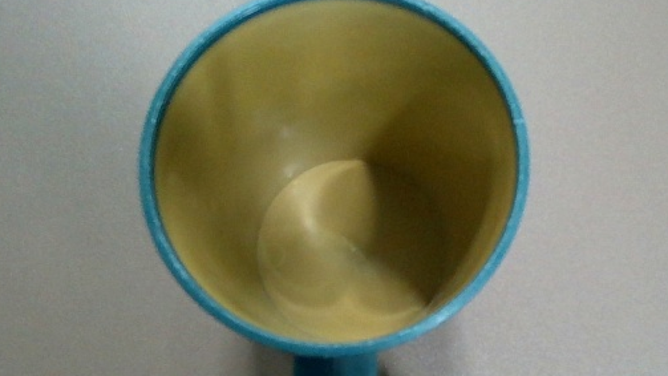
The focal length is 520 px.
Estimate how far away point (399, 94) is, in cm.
14.8
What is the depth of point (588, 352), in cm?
19.5
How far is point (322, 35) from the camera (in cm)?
12.6
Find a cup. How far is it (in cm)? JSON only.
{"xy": [334, 161], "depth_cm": 20.3}
